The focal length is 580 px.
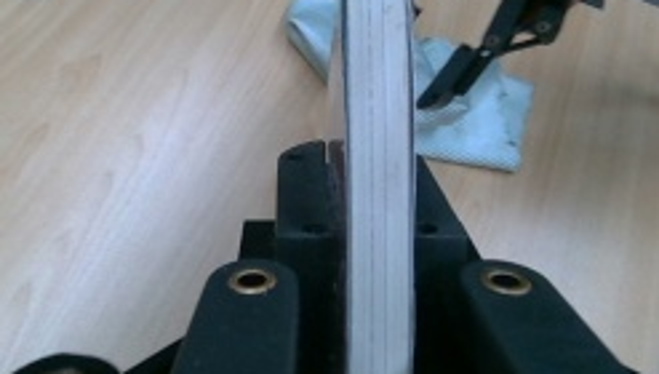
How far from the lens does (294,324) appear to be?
0.218 ft

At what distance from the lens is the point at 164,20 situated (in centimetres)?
43.4

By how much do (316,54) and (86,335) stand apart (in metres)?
0.245

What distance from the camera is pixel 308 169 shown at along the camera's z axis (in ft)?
0.362

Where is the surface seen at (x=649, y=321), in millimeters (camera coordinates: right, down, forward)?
(202, 85, 386)

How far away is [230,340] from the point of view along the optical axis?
0.064 metres

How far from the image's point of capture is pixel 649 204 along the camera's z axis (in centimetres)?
42.9

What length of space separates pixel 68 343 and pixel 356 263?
29.6 cm

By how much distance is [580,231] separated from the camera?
1.341 feet

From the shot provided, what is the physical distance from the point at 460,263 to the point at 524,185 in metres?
0.356

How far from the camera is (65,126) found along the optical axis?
37.6 centimetres

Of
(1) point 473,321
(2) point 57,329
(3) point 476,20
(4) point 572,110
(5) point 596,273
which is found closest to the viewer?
(1) point 473,321

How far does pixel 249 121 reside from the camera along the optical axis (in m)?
0.404

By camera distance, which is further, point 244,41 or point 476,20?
point 476,20

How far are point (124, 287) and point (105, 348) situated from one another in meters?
0.036

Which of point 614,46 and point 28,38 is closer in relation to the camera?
point 28,38

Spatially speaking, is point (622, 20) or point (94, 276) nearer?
point (94, 276)

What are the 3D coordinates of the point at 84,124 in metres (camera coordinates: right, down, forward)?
(-0.167, -0.043, 0.380)

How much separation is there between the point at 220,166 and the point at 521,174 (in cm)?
21.3

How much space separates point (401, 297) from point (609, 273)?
372mm

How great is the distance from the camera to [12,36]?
0.402 m

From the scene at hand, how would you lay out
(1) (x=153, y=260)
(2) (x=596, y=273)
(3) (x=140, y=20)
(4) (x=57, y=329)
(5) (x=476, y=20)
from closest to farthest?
(4) (x=57, y=329)
(1) (x=153, y=260)
(2) (x=596, y=273)
(3) (x=140, y=20)
(5) (x=476, y=20)

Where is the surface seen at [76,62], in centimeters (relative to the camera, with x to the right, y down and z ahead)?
(-18.4, -9.0, 40.1)
